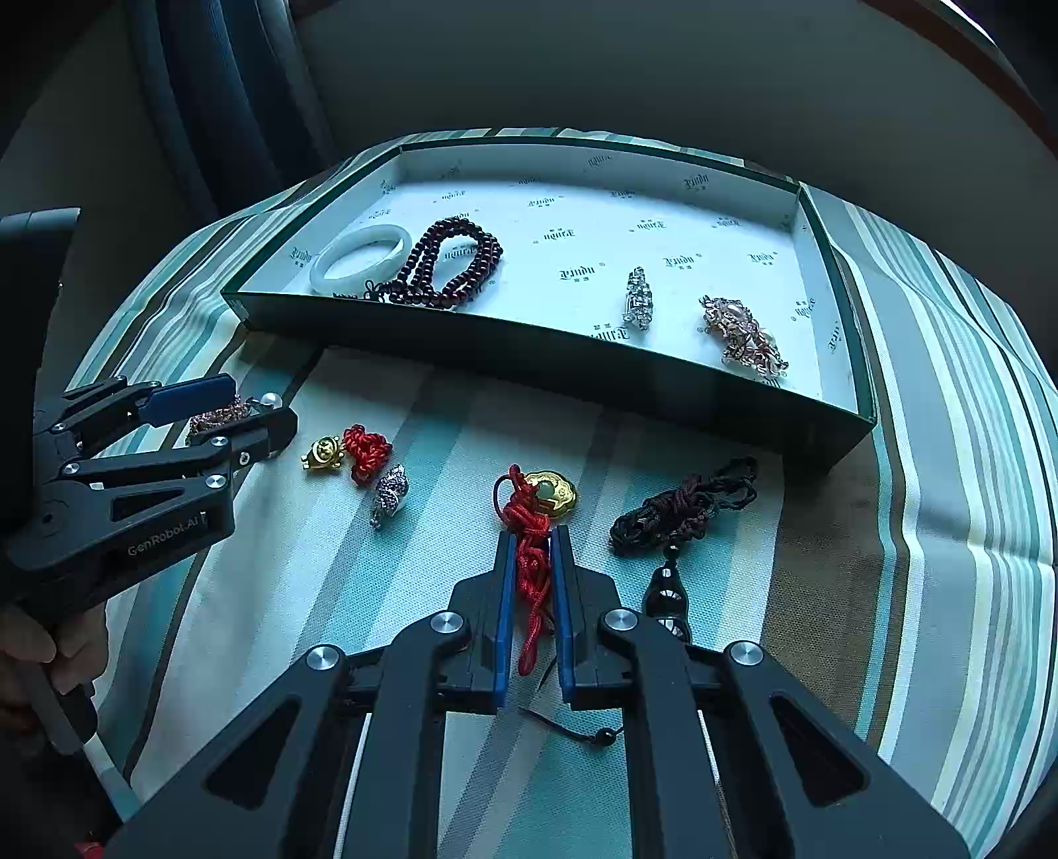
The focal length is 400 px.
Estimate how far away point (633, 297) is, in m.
0.17
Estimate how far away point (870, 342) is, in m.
0.17
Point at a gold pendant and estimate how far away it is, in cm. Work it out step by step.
Location: (551, 493)
Endpoints: (544, 470), (566, 513)
Size in pixels = sqrt((566 - 544)^2 + (513 - 470)^2) = 48 px
Physical size ≈ 1.6 cm
Distance from the camera = focal length * physical size / size in pixels = 400 * 1.6 / 48 = 13.3 cm
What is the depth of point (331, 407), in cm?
16.9
